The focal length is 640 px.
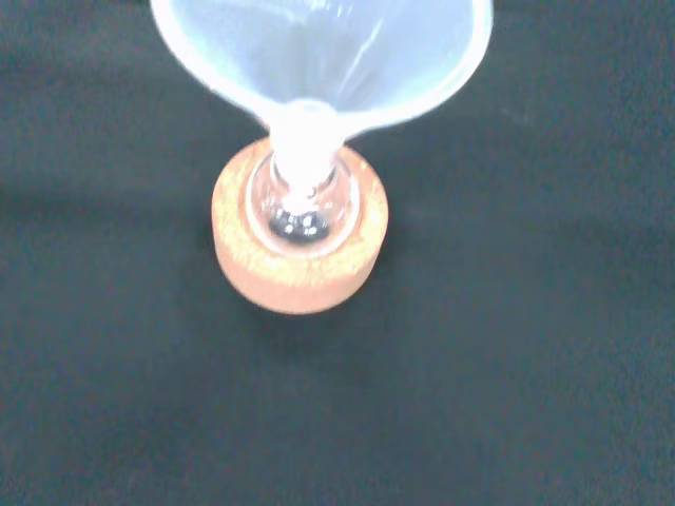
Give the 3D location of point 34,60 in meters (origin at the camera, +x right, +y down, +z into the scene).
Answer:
(-0.159, -0.101, 0.338)

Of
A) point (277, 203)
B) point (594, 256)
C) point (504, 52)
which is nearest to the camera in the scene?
point (277, 203)

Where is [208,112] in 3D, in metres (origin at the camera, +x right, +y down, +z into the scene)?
(-0.069, -0.074, 0.337)

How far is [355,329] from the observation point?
11.58 inches

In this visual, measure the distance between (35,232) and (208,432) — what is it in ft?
0.403

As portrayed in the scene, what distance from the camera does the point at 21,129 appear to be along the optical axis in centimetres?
32.0

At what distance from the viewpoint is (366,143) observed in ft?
1.119

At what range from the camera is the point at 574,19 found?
1.314 feet

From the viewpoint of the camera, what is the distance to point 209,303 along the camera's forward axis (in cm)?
29.2

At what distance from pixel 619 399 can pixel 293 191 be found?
175 mm

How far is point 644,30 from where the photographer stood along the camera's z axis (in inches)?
15.91

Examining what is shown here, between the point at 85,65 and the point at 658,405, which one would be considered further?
the point at 85,65

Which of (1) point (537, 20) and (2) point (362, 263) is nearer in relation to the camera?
(2) point (362, 263)

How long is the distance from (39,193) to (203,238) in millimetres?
79

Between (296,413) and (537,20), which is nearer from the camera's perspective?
(296,413)

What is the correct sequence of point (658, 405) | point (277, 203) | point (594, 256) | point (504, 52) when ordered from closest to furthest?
point (277, 203)
point (658, 405)
point (594, 256)
point (504, 52)

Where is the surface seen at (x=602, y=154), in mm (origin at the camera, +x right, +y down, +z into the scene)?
(144, -55, 356)

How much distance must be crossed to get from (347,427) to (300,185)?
0.344 ft

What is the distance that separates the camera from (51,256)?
0.292 m

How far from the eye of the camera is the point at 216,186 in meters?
0.285

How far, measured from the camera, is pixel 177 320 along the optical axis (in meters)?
0.286

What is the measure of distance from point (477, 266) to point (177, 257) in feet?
0.471

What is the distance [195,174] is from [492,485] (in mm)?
198
